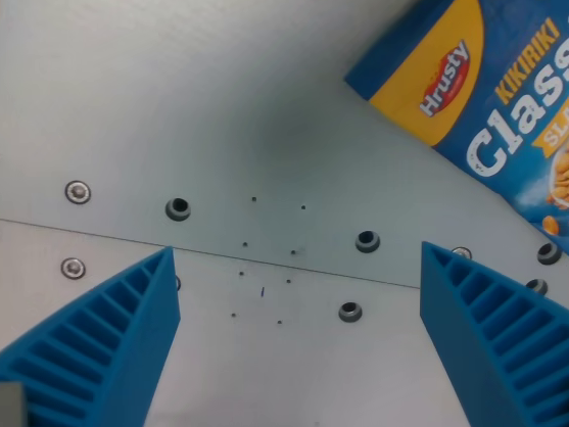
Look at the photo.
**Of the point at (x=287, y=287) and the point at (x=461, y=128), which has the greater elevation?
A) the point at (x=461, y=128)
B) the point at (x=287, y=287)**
A)

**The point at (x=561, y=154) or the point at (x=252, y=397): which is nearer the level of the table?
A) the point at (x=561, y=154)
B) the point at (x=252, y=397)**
B)

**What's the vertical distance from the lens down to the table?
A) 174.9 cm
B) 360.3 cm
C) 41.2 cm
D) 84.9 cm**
C)

